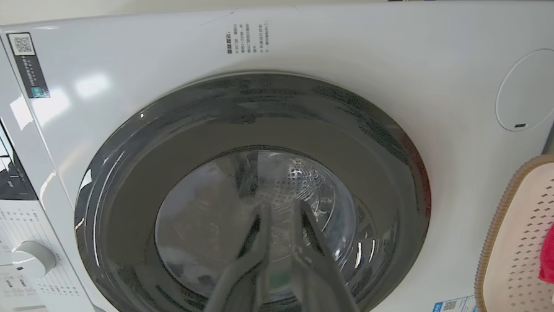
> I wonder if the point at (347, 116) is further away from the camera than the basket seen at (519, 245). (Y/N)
N.
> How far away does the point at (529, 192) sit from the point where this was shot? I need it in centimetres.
40.6 cm.
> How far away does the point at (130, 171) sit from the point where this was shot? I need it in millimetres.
381 mm.
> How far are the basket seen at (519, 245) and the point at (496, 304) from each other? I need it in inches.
4.3 in.
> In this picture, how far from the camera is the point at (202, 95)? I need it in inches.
13.8 in.
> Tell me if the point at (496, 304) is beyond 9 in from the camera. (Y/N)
Y.
